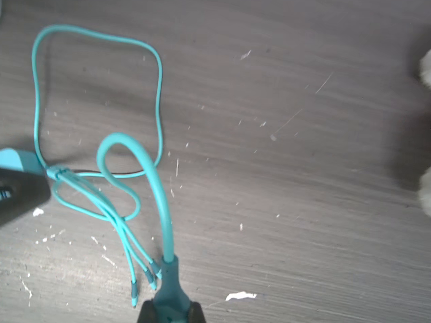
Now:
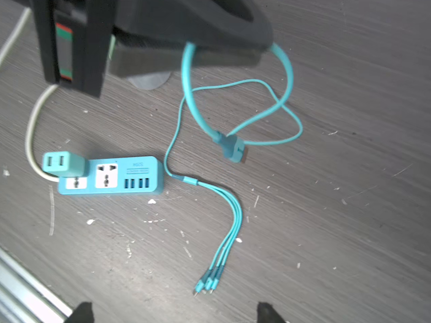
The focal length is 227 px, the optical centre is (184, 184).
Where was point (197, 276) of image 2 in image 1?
[129, 285]
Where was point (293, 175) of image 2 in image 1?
[213, 122]
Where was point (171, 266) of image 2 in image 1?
[92, 286]
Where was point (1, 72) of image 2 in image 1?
out of view
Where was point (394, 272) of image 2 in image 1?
[333, 198]
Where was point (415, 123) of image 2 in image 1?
[327, 23]
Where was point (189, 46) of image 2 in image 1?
moved
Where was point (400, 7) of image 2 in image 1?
out of view
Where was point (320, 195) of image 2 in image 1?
[247, 138]
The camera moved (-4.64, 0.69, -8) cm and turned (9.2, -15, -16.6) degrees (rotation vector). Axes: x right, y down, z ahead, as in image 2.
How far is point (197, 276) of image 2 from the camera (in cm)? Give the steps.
In image 1: (129, 285)
Lens distortion: small, but non-square pixels can throw off triangulation
Depth ≈ 31.9 cm
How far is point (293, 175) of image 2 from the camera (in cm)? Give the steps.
In image 1: (213, 122)
Lens distortion: small
Corrected for the turn = (213, 122) rotated by (-9.2, 15, 16.6) degrees = (287, 176)
Parallax in x = 287 - 293 = -6 px, too small to triangulate
Depth ≈ 31.3 cm
